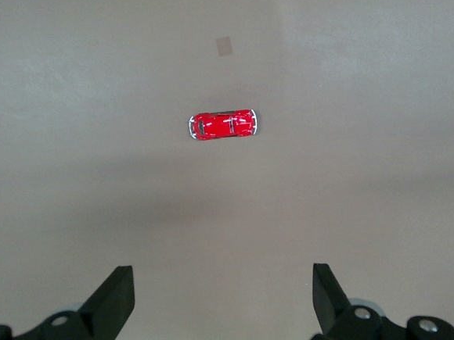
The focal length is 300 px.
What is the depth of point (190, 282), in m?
0.60
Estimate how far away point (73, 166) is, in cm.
55.8
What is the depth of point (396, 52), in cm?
51.3
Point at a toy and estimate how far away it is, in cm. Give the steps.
Position in the image: (223, 126)
Edges: (188, 128), (256, 122)
Size in the image = sqrt((256 - 188)^2 + (128 - 122)^2) = 68 px
Physical size: about 12.0 cm
Distance = focal length * physical size / size in the image = 300 * 12.0 / 68 = 52.9 cm
